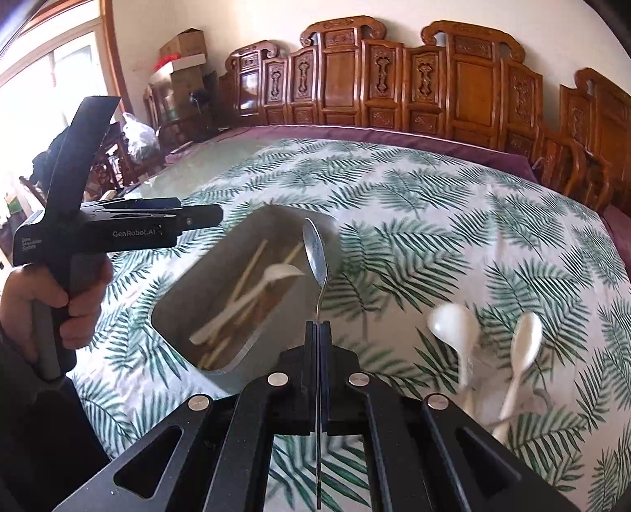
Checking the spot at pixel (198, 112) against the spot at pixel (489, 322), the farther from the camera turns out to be the spot at pixel (198, 112).
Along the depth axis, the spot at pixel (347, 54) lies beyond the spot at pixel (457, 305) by 32.0 in.
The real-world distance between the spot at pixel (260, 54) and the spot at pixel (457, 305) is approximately 72.0 in.
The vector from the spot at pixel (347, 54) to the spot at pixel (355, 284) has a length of 53.2 in.
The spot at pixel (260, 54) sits 49.6 in from the camera.
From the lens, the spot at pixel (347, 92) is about 44.9 in away.
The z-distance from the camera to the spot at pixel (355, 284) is 10.7 in.
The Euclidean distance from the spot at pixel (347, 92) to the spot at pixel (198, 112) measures 42.8 in.
